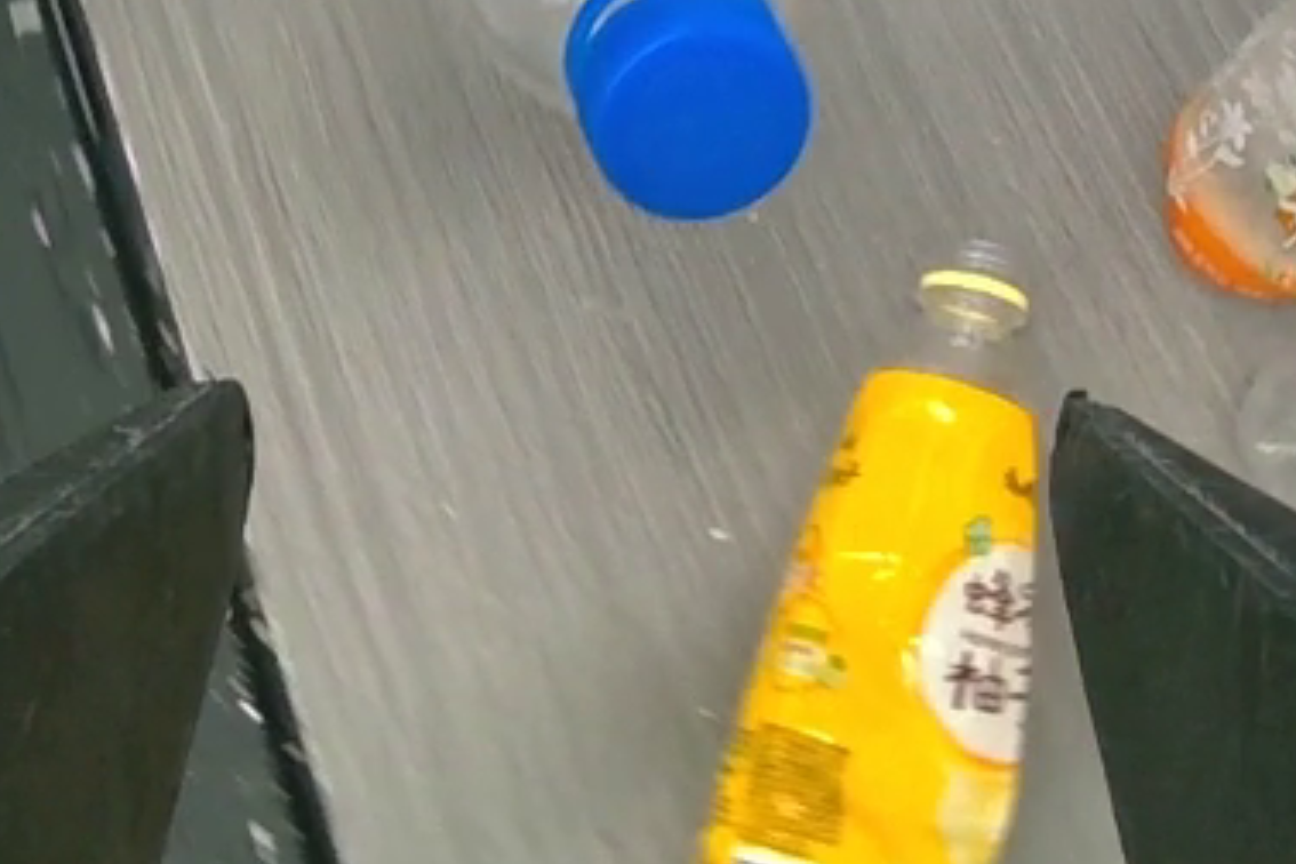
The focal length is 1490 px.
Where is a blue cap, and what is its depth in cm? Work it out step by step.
Location: (684, 84)
Edge pixels: (582, 138), (788, 36)
Size in pixels = √((788 − 582)² + (138 − 36)²) = 230 px
Real size ≈ 2.9 cm
Depth = focal length × real size / size in pixels = 1490 × 2.9 / 230 = 18.8 cm
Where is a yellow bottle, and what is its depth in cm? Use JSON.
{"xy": [872, 745], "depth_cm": 35.6}
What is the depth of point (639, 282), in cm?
44.3
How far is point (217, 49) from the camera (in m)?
0.46
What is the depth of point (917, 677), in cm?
36.3
